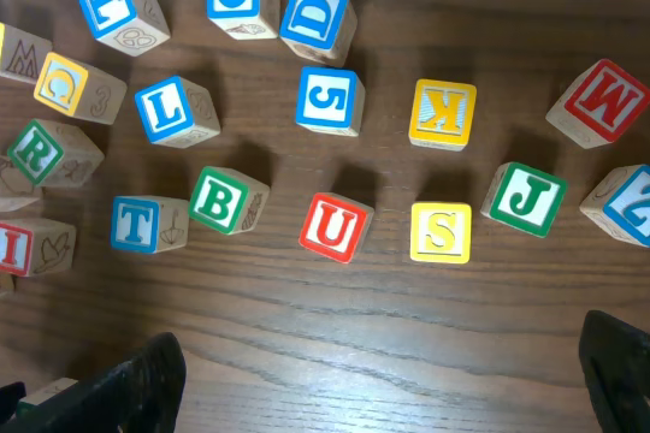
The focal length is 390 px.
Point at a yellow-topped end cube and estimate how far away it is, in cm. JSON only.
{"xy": [441, 220], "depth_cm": 19.8}
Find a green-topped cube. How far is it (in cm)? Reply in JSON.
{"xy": [521, 205], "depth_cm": 19.1}
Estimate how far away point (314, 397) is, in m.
0.246
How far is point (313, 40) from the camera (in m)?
0.202
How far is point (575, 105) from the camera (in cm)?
18.5
